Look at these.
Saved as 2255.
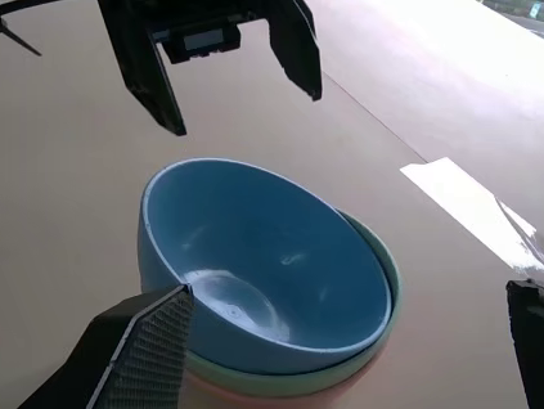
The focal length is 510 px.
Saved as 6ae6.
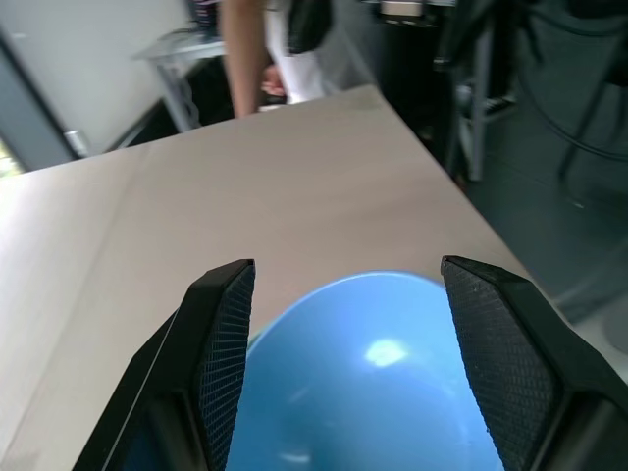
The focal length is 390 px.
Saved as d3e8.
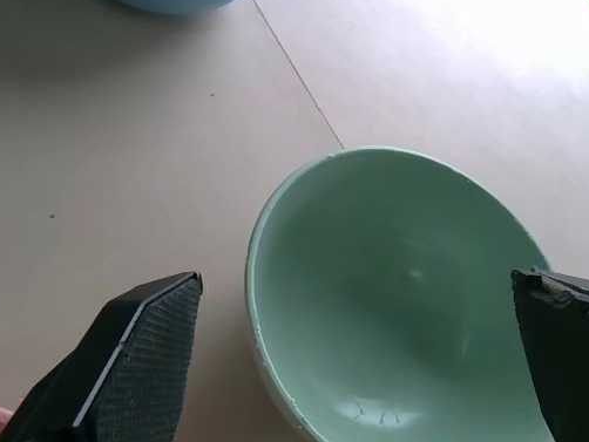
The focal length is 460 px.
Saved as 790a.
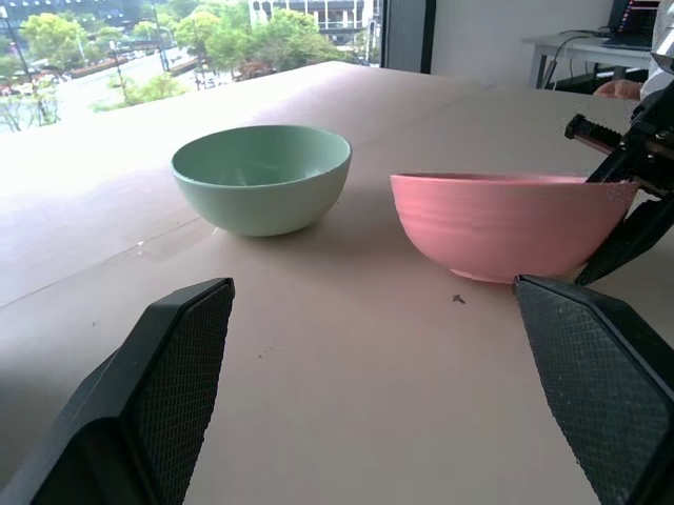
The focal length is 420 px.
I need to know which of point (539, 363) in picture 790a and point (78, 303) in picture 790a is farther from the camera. point (78, 303) in picture 790a
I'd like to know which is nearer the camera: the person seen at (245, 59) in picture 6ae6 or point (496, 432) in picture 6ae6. point (496, 432) in picture 6ae6
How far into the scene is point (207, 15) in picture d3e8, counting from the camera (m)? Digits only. 0.291
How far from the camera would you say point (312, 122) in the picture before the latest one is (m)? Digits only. 0.277
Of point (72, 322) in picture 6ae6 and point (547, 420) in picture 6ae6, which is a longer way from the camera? point (72, 322) in picture 6ae6
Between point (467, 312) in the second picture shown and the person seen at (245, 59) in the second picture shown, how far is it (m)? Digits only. 0.878
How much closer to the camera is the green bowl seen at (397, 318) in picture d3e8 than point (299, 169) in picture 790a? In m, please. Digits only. 0.155
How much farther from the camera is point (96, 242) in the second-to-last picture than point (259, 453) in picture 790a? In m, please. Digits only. 0.028
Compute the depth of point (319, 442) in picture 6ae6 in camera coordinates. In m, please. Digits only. 0.193
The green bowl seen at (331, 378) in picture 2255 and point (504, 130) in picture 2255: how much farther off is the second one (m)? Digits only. 0.323
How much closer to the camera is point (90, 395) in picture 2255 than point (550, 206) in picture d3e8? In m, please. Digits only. 0.258
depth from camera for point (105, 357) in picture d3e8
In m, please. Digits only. 0.065
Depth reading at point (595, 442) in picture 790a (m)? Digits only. 0.071
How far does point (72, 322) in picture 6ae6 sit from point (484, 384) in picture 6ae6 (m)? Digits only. 0.351
